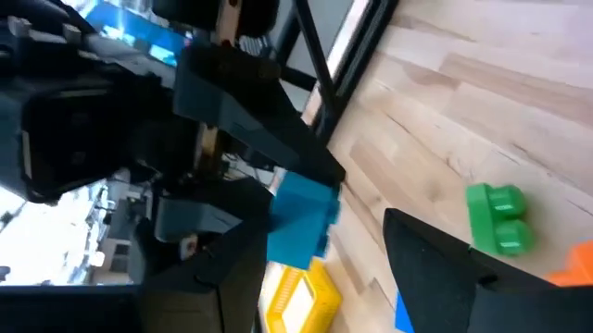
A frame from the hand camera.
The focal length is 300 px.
how much to move the arm left or right and up or down so it lines up with the blue block @ 306,204
0.8 centimeters to the left, 0.7 centimeters up
How far up or down in the gripper frame must the TCP shift to be aligned with the yellow tray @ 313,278?
26.5 centimeters down
By how much should the gripper move forward to bring its tips level with the yellow tray?
28.5 centimeters
